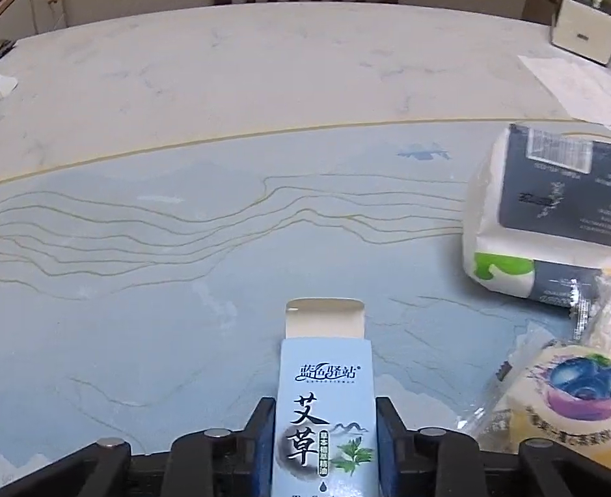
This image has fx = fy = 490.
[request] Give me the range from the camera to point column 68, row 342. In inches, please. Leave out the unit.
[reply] 7.6
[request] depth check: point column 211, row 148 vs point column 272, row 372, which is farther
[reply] point column 211, row 148
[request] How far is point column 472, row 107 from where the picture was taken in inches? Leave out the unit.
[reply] 14.8
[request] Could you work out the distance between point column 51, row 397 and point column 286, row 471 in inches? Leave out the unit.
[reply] 4.4
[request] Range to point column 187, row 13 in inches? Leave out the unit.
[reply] 20.1
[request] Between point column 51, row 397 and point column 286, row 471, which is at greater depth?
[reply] point column 51, row 397
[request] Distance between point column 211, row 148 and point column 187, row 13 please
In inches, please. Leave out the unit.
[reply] 12.1
